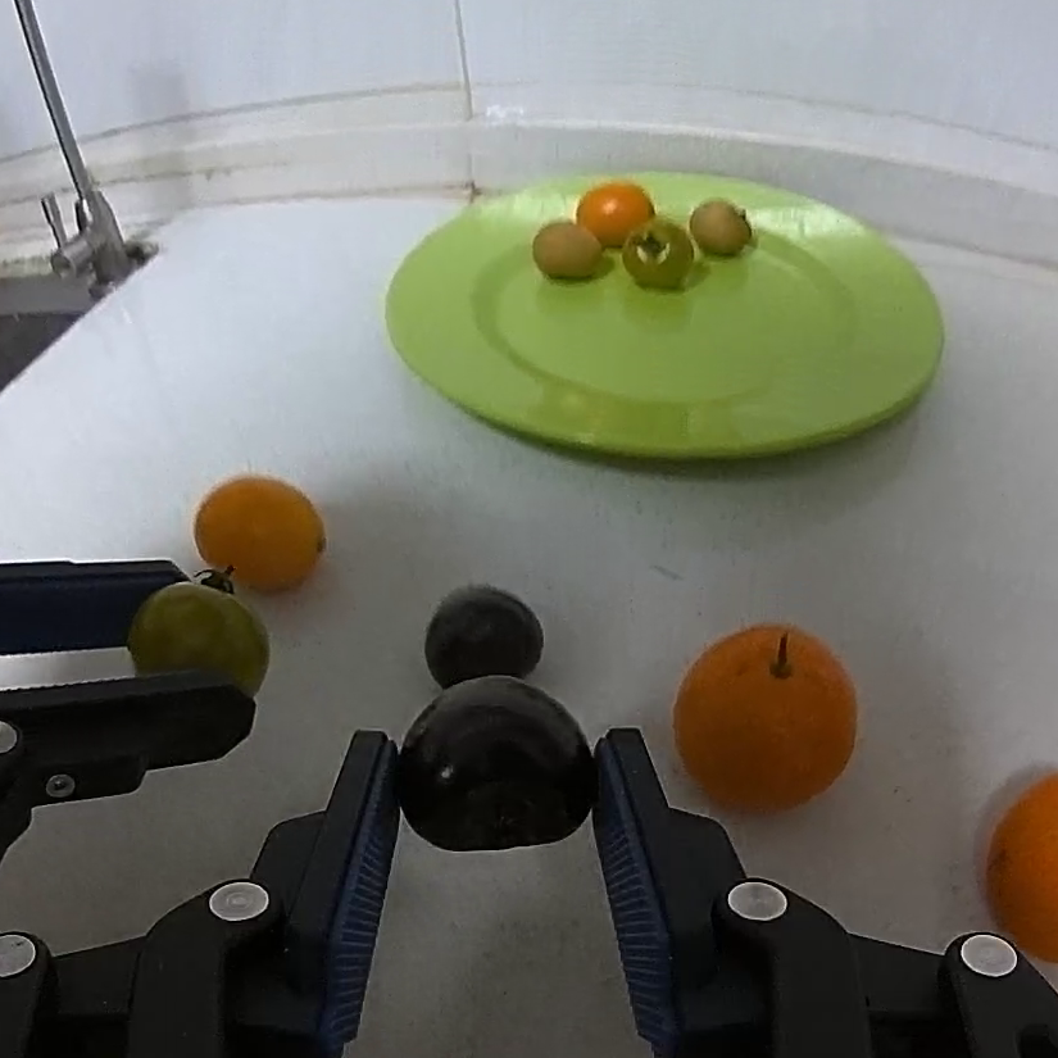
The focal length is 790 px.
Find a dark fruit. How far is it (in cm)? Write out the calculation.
Location: (494, 766)
Edges: (399, 763), (594, 763)
Size in pixels = 594 - 399 = 195 px
Actual size ≈ 2.9 cm
Depth = focal length * actual size / size in pixels = 790 * 2.9 / 195 = 11.7 cm
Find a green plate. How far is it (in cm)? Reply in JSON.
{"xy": [793, 343], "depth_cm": 27.8}
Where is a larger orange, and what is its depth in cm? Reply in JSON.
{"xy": [764, 708], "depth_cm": 14.8}
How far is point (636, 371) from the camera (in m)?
0.28
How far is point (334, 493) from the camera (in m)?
0.26
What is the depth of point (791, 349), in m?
0.27
